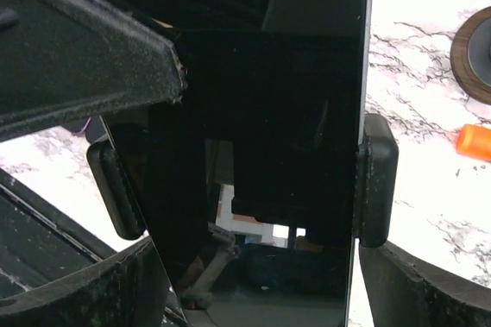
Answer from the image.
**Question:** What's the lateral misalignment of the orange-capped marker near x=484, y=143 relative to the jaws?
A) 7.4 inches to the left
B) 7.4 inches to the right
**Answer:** B

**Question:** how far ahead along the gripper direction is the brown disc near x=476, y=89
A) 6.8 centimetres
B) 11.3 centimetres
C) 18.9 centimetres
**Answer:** C

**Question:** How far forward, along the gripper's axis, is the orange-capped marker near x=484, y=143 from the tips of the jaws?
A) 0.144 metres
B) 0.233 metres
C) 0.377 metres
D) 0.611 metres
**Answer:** A

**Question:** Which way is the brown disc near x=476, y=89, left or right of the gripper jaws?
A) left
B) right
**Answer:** B

